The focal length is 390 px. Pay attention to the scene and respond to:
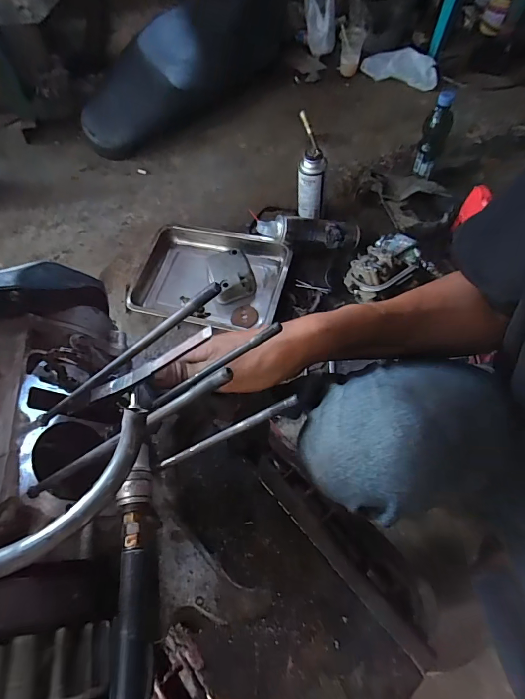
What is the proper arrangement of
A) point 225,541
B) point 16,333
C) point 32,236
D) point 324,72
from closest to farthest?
point 16,333
point 225,541
point 32,236
point 324,72

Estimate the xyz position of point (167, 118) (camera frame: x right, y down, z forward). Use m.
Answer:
(-0.289, -0.706, 1.185)

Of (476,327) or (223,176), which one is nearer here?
(476,327)

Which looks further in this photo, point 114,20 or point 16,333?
point 114,20

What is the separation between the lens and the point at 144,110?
1169 millimetres

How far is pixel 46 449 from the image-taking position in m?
0.291

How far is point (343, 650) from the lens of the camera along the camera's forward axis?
1.168ft

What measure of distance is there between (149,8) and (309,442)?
5.622ft

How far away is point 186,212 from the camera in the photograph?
1.052 m

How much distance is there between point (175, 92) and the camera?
1167 mm

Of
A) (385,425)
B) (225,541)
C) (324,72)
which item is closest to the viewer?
(385,425)

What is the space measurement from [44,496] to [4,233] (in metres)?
1.057

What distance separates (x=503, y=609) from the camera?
0.491 meters

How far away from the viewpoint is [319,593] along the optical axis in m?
0.380

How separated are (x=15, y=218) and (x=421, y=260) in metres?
1.068

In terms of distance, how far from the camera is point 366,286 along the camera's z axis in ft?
2.689

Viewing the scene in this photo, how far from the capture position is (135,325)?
35.65 inches

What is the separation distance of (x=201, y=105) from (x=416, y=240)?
80.5cm

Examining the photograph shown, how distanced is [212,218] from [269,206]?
158mm

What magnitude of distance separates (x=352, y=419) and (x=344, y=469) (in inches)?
1.43

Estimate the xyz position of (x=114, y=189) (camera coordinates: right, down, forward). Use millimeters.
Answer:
(-433, -469, 1133)

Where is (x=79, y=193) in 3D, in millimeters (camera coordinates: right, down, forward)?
(-526, -449, 1111)
